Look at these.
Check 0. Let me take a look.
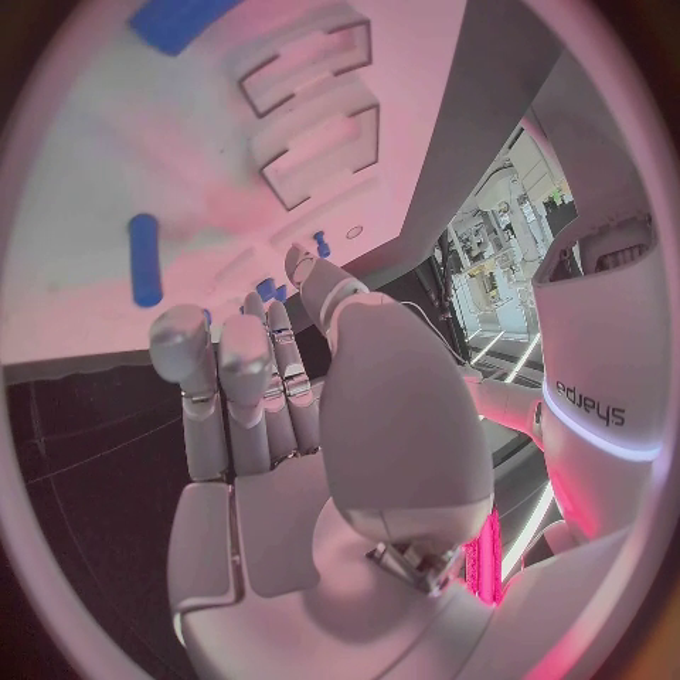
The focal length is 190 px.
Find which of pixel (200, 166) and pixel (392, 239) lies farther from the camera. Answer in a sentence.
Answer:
Pixel (392, 239) is the more distant one.
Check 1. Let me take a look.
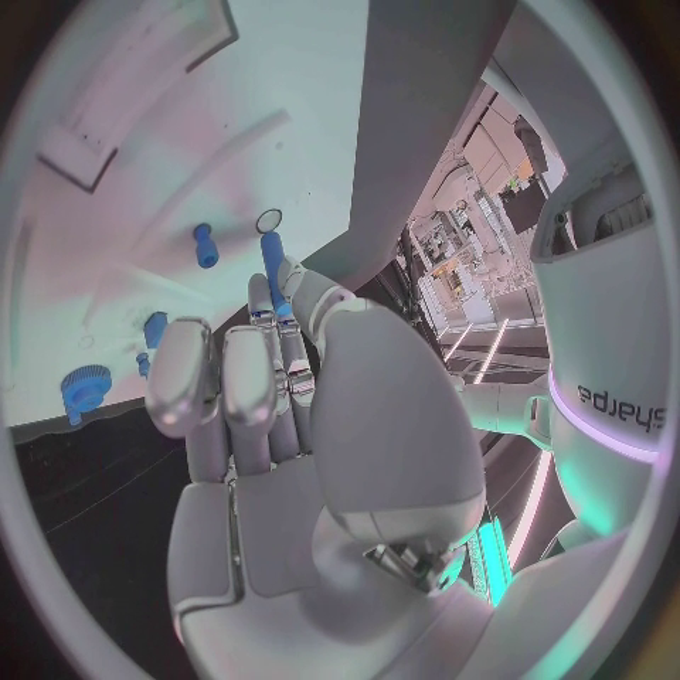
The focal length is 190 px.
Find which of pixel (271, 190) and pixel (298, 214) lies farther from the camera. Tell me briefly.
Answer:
Pixel (298, 214), I'd say.
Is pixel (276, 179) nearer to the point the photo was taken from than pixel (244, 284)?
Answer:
yes
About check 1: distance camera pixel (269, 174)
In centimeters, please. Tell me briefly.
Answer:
Depth: 10.0 centimetres.
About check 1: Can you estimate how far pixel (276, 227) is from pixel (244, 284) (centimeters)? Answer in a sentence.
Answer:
The distance is about 7.1 centimetres.
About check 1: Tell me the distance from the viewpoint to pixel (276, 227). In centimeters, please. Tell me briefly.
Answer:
14.5 centimetres, roughly.
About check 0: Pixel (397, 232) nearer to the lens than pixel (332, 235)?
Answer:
no
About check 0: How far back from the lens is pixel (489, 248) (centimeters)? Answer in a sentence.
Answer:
It's about 269.3 centimetres away.
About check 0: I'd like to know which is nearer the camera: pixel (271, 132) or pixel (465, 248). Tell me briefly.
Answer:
Closer: pixel (271, 132)
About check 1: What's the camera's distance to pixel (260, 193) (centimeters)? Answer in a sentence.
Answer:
Pixel (260, 193) sits about 10.8 centimetres away.
